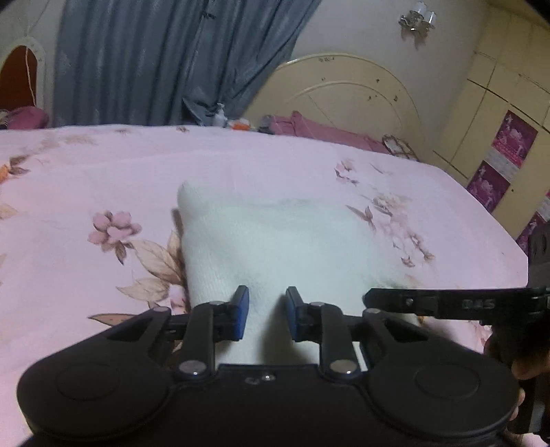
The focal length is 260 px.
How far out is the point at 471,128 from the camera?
1.756 metres

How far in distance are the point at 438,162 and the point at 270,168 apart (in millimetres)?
2585

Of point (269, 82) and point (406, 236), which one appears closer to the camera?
point (406, 236)

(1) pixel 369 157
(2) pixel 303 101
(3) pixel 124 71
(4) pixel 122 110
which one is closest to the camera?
(1) pixel 369 157

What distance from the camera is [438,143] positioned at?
2.123 meters

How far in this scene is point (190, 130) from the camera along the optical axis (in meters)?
0.399

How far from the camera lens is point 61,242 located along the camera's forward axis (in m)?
0.169

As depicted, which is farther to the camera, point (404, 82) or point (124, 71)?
point (404, 82)

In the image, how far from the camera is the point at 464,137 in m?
1.837

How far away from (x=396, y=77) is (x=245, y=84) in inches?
48.01

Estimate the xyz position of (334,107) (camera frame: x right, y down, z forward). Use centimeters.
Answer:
(46.0, -87.3, 158.5)

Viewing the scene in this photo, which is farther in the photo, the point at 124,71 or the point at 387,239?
the point at 124,71

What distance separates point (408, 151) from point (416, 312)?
7.102 feet

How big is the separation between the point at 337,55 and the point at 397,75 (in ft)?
2.003

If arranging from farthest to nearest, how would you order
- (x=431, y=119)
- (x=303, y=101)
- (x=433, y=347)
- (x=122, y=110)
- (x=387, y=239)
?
(x=431, y=119) → (x=303, y=101) → (x=122, y=110) → (x=387, y=239) → (x=433, y=347)

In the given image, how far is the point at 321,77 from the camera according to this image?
1.404 m

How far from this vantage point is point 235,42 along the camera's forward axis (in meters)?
1.100

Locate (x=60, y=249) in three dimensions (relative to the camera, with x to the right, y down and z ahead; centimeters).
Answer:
(-17.8, 1.4, 16.5)

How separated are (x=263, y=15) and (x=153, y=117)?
0.842 meters

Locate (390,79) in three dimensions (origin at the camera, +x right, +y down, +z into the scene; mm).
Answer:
(933, -1175, 1537)

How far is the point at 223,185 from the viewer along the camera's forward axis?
30.7cm

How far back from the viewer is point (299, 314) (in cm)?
11.3

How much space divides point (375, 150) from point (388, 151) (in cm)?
23.7
